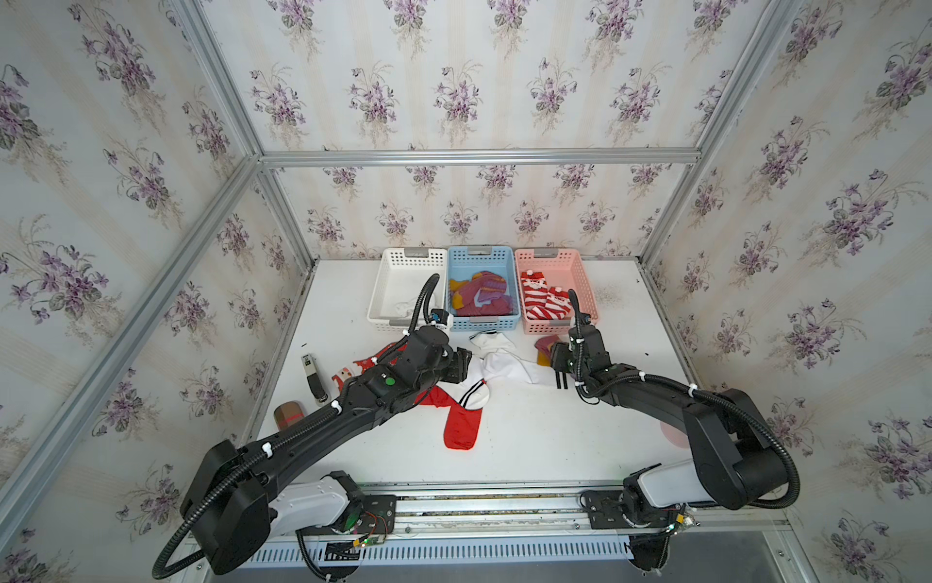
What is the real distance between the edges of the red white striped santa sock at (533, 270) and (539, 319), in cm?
19.7
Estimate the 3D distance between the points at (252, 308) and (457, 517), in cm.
73.3
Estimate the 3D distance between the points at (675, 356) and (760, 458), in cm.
59.1
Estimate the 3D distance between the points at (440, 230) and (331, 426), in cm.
79.7
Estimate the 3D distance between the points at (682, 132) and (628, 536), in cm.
98.3
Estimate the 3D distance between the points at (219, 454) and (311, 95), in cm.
80.7
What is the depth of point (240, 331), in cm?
91.0
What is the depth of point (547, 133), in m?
0.96
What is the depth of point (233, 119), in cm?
84.7
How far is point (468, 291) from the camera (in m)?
1.09
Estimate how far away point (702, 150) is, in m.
0.94
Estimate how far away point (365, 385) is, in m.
0.55
